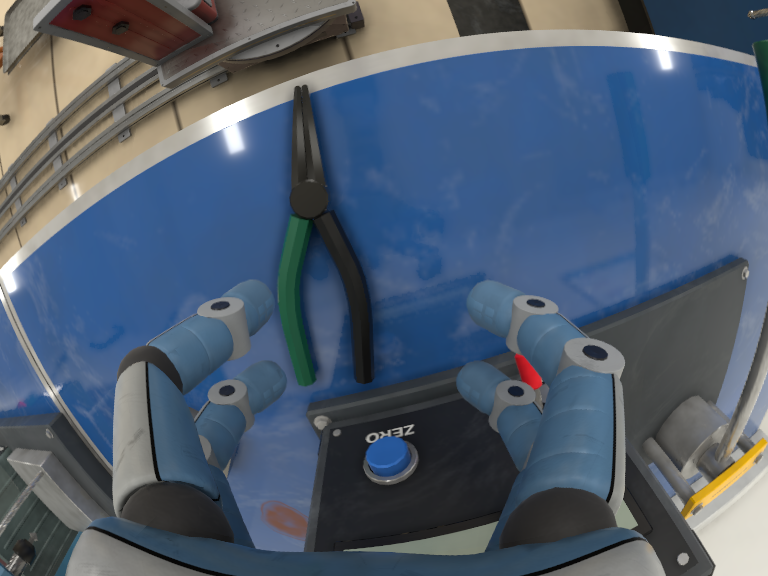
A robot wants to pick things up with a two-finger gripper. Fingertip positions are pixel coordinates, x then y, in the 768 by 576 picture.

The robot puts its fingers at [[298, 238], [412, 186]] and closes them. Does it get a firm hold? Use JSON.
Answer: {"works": false, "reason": "finger_hits_object"}

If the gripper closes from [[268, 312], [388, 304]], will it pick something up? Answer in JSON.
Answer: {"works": true}

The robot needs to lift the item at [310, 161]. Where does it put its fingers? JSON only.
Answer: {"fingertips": [[264, 289], [372, 251]]}

